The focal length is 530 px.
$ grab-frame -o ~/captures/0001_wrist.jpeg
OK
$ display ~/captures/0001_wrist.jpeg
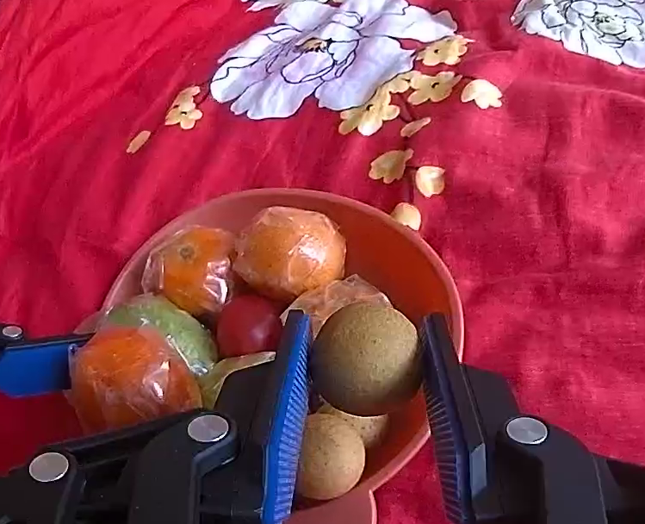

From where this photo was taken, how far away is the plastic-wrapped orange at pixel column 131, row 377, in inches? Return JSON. {"estimate_in": 5.4}
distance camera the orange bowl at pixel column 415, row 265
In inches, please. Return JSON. {"estimate_in": 7.3}
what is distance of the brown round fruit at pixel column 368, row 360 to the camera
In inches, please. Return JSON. {"estimate_in": 4.3}
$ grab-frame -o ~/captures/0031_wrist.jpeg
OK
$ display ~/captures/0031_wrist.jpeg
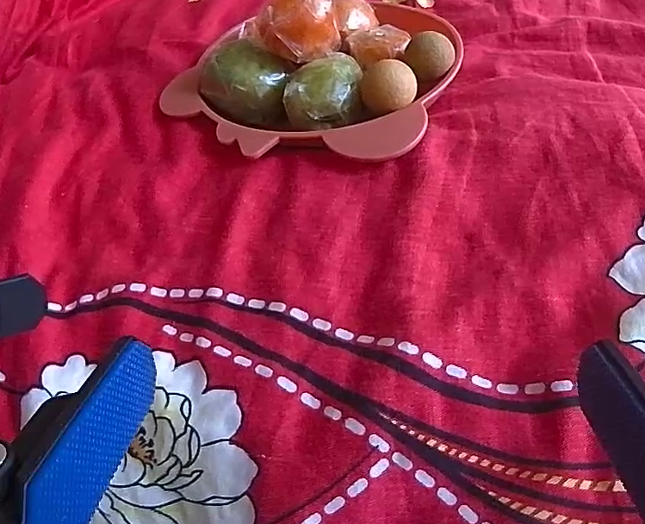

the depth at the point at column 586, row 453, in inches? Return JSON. {"estimate_in": 5.4}
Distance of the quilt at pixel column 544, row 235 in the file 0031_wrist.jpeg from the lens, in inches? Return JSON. {"estimate_in": 7.3}
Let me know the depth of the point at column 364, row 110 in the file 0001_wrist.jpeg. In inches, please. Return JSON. {"estimate_in": 10.3}
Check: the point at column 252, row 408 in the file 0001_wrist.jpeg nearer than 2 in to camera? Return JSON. {"estimate": false}
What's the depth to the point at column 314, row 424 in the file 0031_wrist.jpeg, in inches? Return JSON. {"estimate_in": 6.3}
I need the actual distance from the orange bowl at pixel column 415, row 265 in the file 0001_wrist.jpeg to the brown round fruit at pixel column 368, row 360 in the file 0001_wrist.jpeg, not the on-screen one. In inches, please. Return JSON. {"estimate_in": 3.2}
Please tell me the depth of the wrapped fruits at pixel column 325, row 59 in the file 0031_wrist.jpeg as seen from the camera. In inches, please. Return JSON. {"estimate_in": 9.6}
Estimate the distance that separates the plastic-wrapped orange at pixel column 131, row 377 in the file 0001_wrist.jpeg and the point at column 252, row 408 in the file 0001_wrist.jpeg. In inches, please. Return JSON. {"estimate_in": 2.3}
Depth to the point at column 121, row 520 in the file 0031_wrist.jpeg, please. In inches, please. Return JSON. {"estimate_in": 6.0}
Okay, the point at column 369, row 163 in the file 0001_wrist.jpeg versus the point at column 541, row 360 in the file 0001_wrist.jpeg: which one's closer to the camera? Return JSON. {"estimate": "point at column 541, row 360 in the file 0001_wrist.jpeg"}
